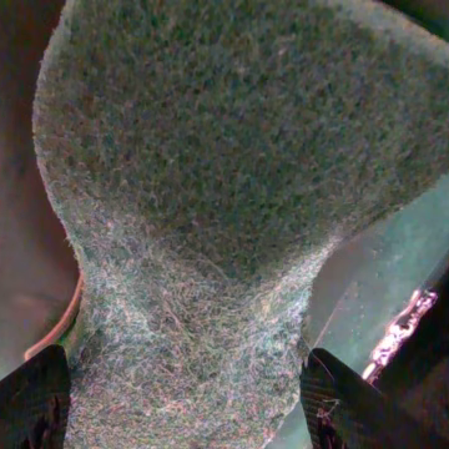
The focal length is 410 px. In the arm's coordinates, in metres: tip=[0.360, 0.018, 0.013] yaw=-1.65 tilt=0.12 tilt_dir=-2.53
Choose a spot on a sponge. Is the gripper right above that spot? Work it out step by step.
Sponge: at (251, 122)
Going straight down, the gripper lands at: (178, 367)
Error right in the picture ≈ 0.011 m
Error up in the picture ≈ 0.058 m
Picture right, in the arm's axes = (cos(yaw), sin(yaw)) = (cos(-1.65), sin(-1.65)) = (-0.079, -0.997)
Picture up, in the arm's axes = (-sin(yaw), cos(yaw)) = (0.997, -0.079)
Move = error right × picture right + error up × picture up = 0.011 × (-0.079, -0.997) + 0.058 × (0.997, -0.079) = (0.057, -0.016) m
Goal = tip + move = (0.360, 0.018) + (0.057, -0.016) = (0.417, 0.002) m
Length of the move = √(0.057² + (-0.016)²) = 0.059 m
Lined up (within 0.02 m)? 0.059 ≥ 0.02, so no
